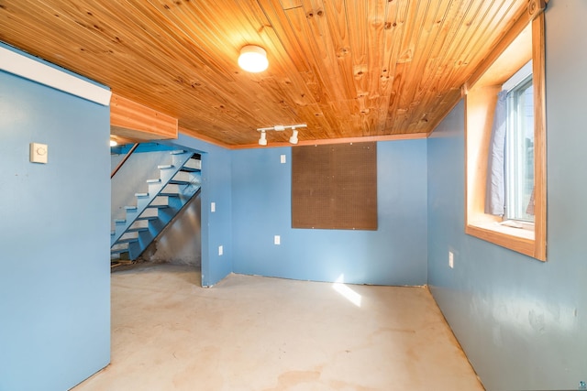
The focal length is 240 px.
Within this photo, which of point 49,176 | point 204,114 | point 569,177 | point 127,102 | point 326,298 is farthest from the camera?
point 326,298

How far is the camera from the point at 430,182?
3051mm

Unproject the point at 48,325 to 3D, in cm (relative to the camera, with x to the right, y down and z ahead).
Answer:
(-149, 79, 145)

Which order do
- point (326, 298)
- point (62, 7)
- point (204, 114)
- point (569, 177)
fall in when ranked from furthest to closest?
point (326, 298) → point (204, 114) → point (62, 7) → point (569, 177)

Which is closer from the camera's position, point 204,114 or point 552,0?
point 552,0

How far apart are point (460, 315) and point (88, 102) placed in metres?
3.24

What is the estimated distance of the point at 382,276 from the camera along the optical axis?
131 inches

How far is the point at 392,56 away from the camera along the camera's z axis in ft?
4.69

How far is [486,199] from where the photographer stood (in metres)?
1.72

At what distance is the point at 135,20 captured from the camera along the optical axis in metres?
1.12

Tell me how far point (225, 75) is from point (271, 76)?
319mm

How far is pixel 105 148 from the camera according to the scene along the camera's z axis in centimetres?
177

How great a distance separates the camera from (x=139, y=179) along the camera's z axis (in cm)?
477

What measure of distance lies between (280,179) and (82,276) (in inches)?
99.8

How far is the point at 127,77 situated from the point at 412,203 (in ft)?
11.0

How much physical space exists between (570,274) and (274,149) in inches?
130

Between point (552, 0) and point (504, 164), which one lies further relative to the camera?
point (504, 164)

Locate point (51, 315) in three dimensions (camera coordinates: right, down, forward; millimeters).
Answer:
(-1487, 739, 1469)

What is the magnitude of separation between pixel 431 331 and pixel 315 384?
4.14 feet

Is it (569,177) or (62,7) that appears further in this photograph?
(62,7)

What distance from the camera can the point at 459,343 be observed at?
6.44 feet

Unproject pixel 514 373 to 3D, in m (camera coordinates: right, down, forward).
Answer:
(1.10, 0.89, 1.19)

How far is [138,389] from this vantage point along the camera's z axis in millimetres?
1553
